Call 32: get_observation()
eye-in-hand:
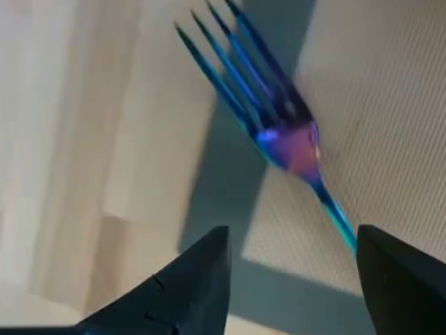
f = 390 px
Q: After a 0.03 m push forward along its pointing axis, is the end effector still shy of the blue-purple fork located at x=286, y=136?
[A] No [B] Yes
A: B
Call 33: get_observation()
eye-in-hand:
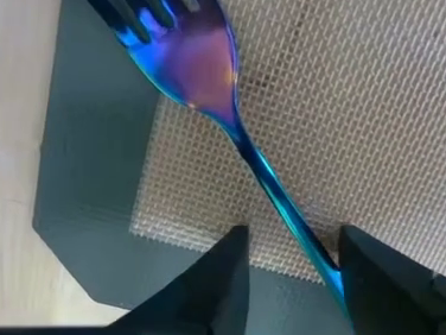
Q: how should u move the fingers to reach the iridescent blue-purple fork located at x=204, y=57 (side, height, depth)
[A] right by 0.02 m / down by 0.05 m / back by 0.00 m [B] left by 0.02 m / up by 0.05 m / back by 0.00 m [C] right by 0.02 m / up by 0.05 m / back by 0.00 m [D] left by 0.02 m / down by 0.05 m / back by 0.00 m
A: B
